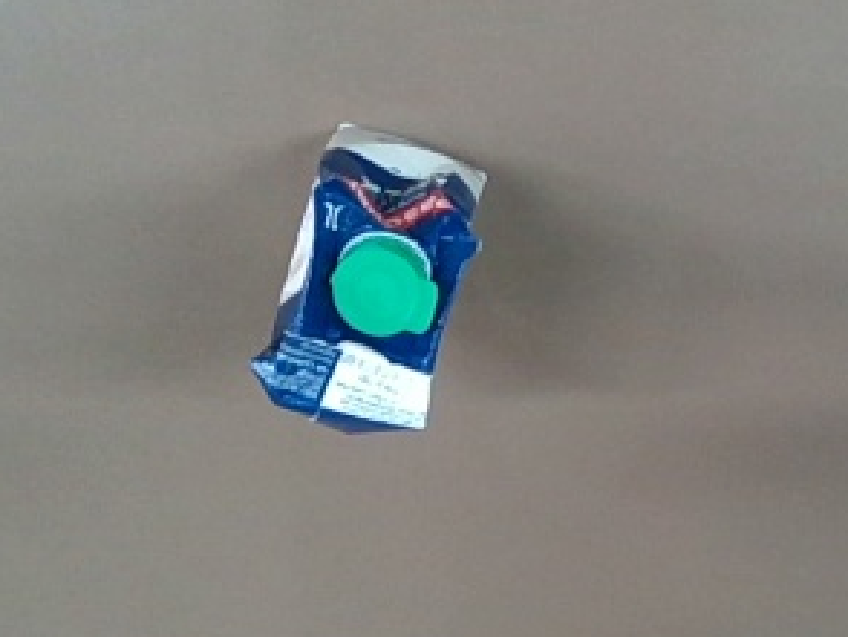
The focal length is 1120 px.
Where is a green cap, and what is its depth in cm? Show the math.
Pixel: (382, 283)
Edges: (330, 285), (434, 285)
Size in pixels = 434 − 330 = 104 px
True size ≈ 3.4 cm
Distance = focal length × true size / size in pixels = 1120 × 3.4 / 104 = 36.6 cm
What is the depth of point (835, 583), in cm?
62.1
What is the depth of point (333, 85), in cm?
53.8
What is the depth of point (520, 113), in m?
0.55
